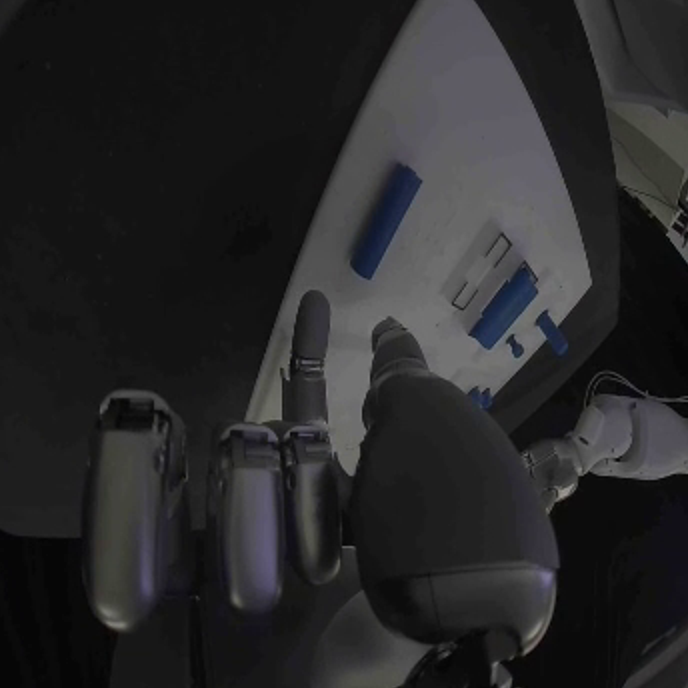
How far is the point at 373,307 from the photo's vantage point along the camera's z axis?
0.184 m

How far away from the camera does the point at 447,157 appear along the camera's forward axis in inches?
5.25

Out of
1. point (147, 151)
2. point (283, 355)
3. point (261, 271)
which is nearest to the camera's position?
point (147, 151)

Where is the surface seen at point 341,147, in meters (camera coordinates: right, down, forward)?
(-0.001, -0.075, 0.116)

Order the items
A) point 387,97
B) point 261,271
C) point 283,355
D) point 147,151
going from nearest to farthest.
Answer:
point 147,151, point 387,97, point 261,271, point 283,355

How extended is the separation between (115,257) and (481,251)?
0.230 m

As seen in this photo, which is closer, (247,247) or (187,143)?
(187,143)

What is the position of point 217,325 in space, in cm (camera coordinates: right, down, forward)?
(-7.5, -1.1, 15.0)

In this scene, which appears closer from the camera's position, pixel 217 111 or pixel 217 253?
pixel 217 111

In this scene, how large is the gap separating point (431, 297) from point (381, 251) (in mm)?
76

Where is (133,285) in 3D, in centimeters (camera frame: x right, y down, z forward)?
(-10.9, -2.9, 11.4)

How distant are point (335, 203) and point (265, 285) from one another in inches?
2.07

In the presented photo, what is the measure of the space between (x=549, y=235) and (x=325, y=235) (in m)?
0.209

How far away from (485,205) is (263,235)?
14.2cm

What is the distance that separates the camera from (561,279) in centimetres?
25.2

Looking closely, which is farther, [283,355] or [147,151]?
[283,355]

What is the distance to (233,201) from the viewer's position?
0.375ft

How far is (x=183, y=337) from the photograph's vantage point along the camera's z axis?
145 mm

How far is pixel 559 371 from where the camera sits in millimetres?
512

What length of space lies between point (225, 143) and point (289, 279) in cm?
6.8

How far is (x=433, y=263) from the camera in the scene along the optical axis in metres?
0.179

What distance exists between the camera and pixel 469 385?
319 mm

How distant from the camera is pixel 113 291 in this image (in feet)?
0.362
